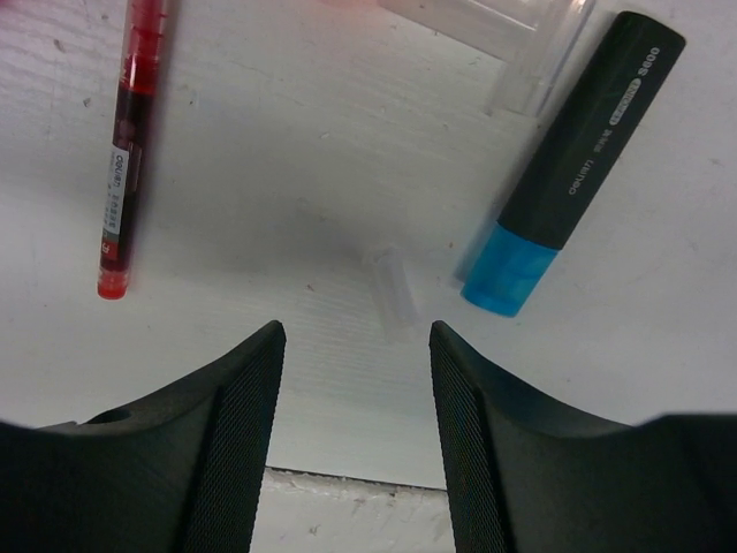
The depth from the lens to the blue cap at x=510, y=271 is 16.4 centimeters.
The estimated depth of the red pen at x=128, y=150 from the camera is 13.6 centimeters.
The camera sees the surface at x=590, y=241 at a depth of 17.9 centimeters.
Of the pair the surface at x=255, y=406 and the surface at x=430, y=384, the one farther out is the surface at x=430, y=384.
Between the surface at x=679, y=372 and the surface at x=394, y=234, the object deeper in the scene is the surface at x=679, y=372.
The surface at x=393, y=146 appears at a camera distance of 15.1 centimeters.
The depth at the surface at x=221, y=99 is 13.8 centimeters.
